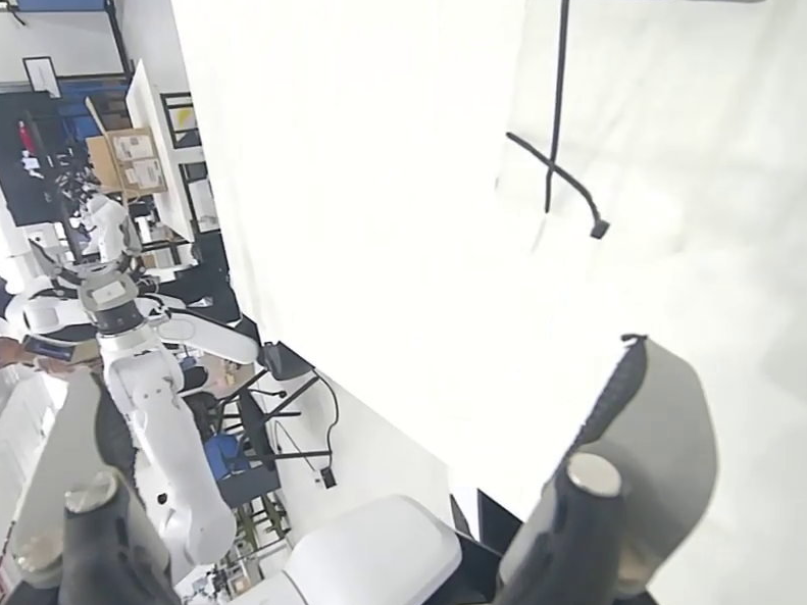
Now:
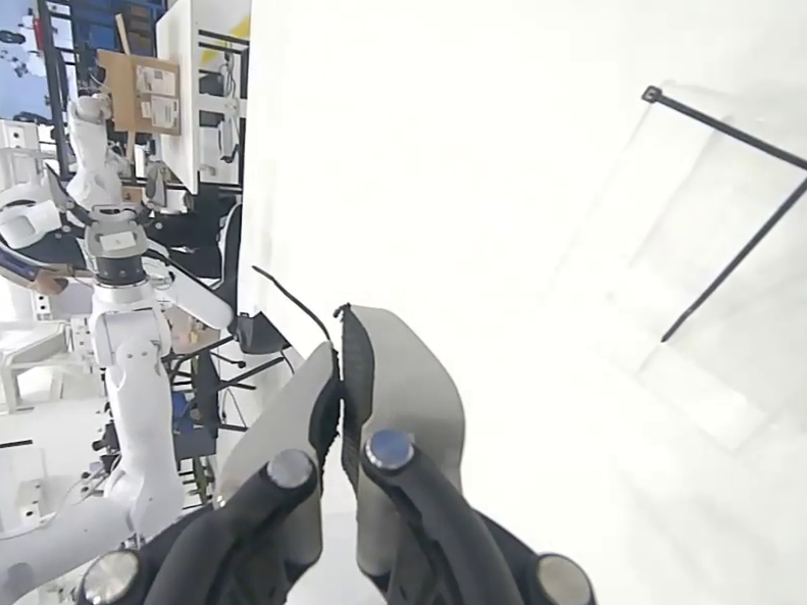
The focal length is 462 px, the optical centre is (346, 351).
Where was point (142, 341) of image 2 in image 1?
[154, 380]
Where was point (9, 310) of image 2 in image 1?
[68, 400]
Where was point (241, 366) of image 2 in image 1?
[282, 396]
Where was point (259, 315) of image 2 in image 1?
[278, 341]
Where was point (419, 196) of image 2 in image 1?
[337, 162]
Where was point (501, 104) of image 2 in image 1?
[369, 48]
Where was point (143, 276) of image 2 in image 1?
[140, 320]
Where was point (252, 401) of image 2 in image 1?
[301, 427]
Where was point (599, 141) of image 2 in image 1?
[446, 46]
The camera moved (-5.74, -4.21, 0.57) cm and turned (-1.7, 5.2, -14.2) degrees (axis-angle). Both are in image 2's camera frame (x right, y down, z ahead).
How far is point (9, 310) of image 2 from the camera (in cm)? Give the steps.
Same point in image 1: (68, 400)
Lens distortion: too large to triangulate
Depth ~ 569.7 cm
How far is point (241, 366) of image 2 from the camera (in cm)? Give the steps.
Same point in image 1: (282, 396)
Lens distortion: small
With the camera's turn undone = (282, 396) rotated by (1.7, -5.2, 14.2) degrees = (232, 360)
Shift in x = 232 - 241 = -9 px, too small to triangulate
Depth ~ 350.6 cm
